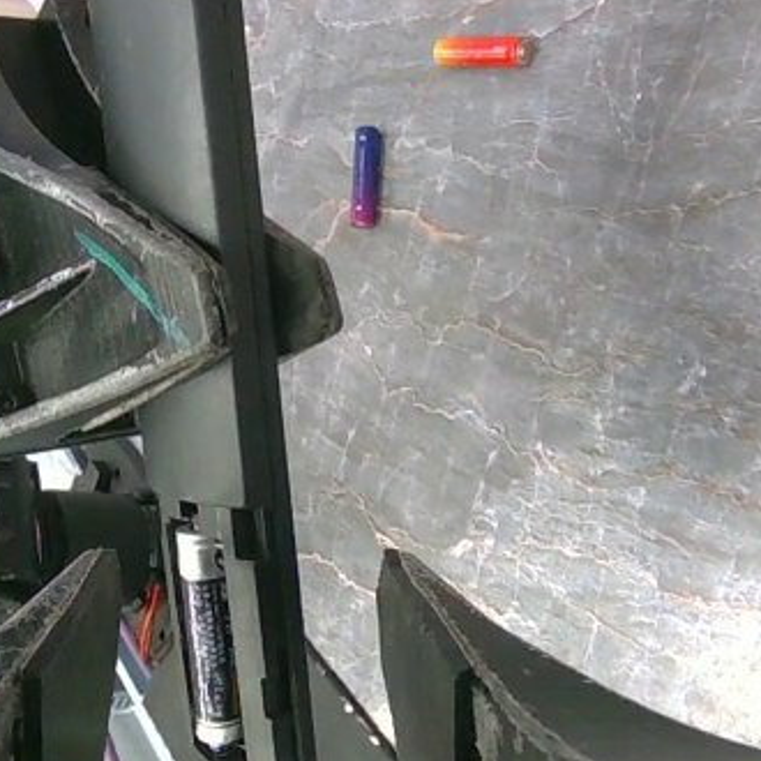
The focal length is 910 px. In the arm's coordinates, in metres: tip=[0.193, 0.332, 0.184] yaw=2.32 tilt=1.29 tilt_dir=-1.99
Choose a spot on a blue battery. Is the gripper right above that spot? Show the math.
Blue battery: pixel (367, 139)
Spot straight below the gripper: (249, 568)
Gap right in the picture ≈ -0.130 m, after correcting for the viewing angle (in raw pixels, the point is right of the landing spot)
Gap up in the picture ≈ 0.198 m
Picture right, in the arm's axes = (cos(yaw), sin(yaw)) = (cos(2.32), sin(2.32)) = (-0.681, 0.732)
Picture up, in the arm's axes = (-sin(yaw), cos(yaw)) = (-0.732, -0.681)
Move = gap right · picture right + gap up · picture up = -0.130 · (-0.681, 0.732) + 0.198 · (-0.732, -0.681) = (-0.056, -0.230) m
Target = tip + move = (0.193, 0.332) + (-0.056, -0.230) = (0.137, 0.102) m
Distance to move = √((-0.056)² + (-0.230)²) = 0.237 m
Lined up (within 0.02 m)? 0.237 ≥ 0.02, so no
